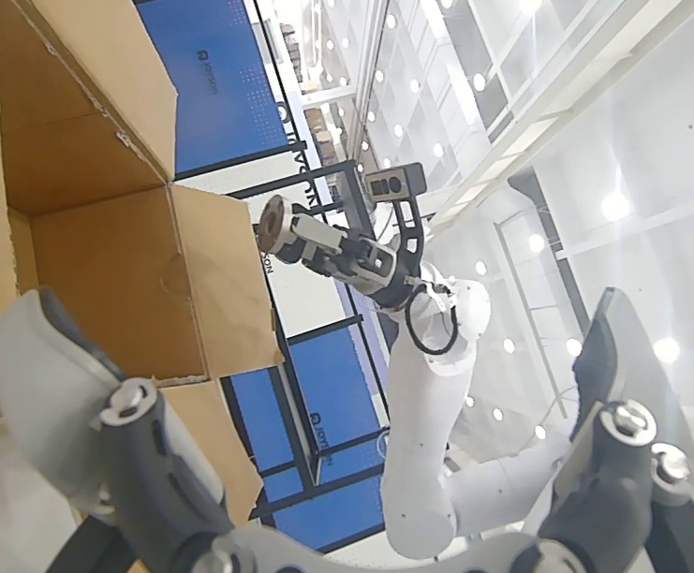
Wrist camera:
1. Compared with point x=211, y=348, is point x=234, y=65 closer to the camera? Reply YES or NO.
NO
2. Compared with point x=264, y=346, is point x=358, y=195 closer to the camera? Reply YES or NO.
NO
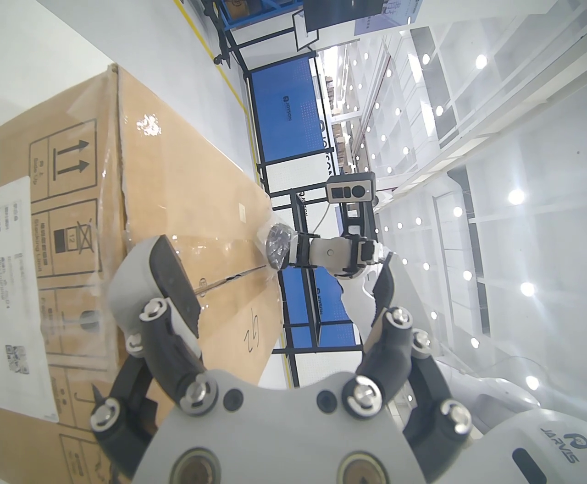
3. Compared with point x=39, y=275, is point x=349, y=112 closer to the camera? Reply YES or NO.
NO
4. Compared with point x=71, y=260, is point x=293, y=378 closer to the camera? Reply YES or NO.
NO
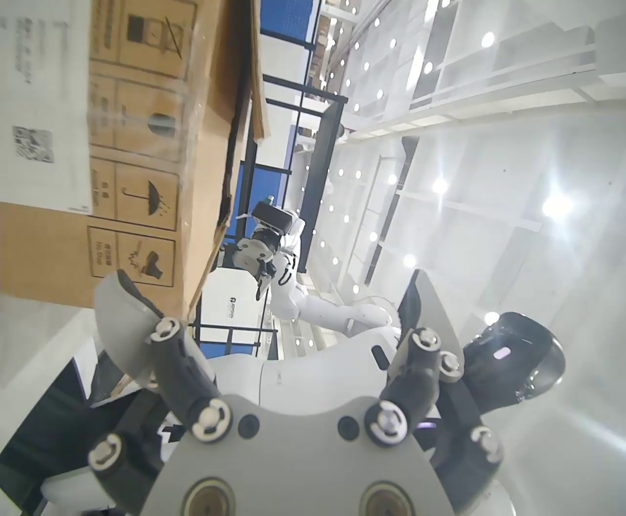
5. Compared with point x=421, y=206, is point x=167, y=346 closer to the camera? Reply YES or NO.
YES
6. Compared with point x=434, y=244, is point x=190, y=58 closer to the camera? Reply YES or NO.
YES
